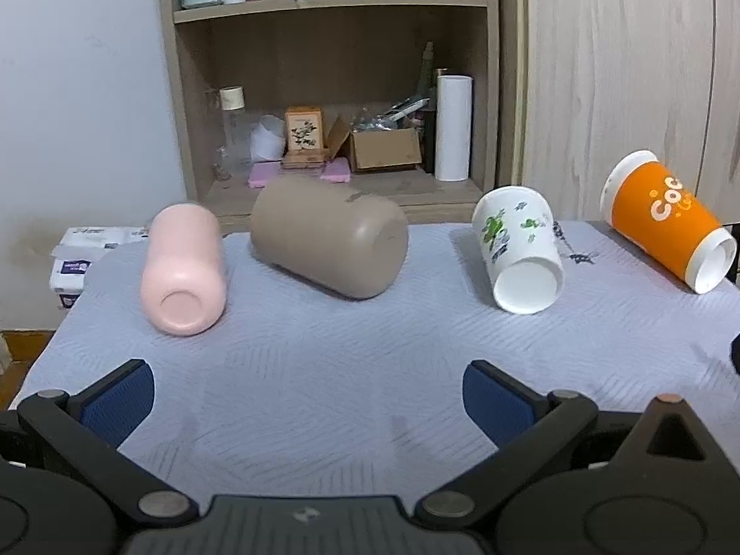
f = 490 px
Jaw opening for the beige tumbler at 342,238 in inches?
2.9
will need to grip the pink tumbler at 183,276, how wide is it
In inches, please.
2.1
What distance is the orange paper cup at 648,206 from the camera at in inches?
14.0
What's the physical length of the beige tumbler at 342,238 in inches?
4.8
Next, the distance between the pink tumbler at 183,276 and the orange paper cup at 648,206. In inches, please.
15.6
